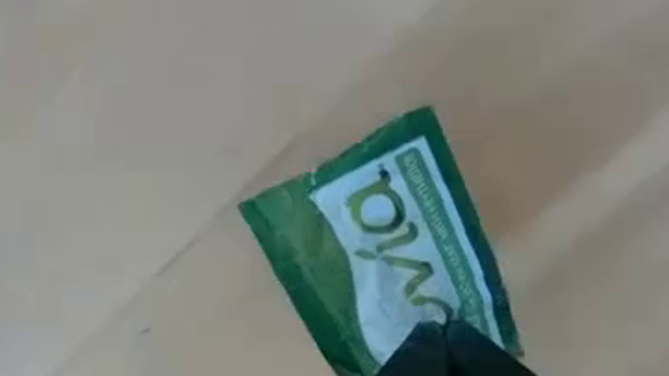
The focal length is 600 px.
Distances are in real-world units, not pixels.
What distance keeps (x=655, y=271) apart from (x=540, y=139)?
0.037 m

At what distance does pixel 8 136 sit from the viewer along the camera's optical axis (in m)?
0.144

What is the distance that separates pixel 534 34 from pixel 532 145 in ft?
0.071

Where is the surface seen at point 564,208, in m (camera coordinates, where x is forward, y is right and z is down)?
(0.123, 0.048, 0.004)

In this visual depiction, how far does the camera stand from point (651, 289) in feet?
0.402

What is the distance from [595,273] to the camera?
0.124 m

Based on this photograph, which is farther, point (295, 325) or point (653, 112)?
point (295, 325)

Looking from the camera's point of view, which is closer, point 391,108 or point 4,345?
point 391,108

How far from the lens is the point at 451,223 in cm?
12.0

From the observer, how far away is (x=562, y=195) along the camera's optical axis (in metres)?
0.123

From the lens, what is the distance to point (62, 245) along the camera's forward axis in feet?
0.480

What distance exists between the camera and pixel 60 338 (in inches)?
5.95

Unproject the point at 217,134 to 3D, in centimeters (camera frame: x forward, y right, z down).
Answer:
(13.5, -2.5, -1.1)

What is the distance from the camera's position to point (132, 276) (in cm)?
14.4

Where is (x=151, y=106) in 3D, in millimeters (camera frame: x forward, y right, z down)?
(136, -40, -18)

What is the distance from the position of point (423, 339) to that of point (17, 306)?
110 millimetres

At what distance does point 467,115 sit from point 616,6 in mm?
34

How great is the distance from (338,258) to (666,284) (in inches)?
2.75

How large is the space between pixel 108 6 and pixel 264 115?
0.040m

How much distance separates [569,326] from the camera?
0.417ft
